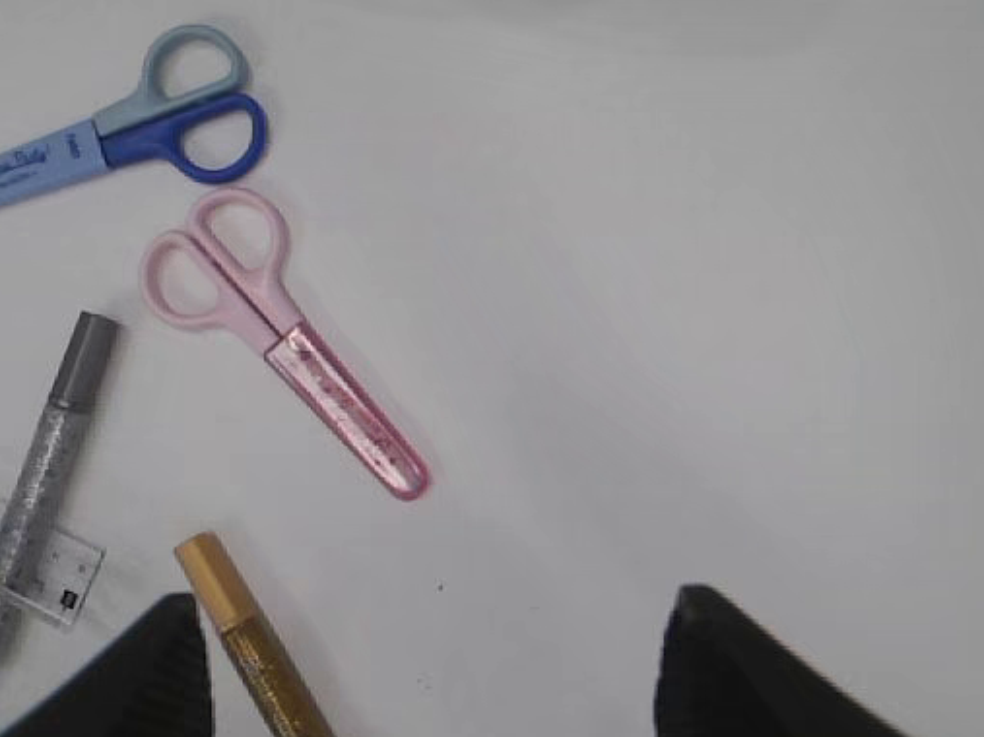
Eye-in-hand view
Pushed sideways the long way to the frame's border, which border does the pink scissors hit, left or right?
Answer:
right
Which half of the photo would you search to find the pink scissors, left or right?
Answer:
left
